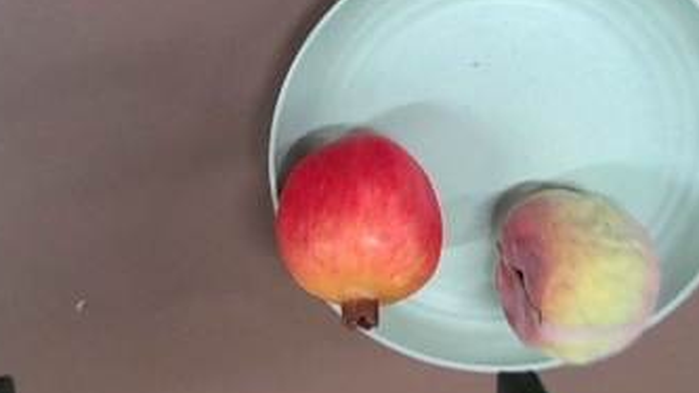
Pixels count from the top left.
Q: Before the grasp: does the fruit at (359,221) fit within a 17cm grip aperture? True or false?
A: True
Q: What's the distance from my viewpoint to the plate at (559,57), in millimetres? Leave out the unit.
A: 383
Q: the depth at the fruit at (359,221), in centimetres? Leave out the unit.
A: 34.9
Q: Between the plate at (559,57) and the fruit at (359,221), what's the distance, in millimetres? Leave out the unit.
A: 125
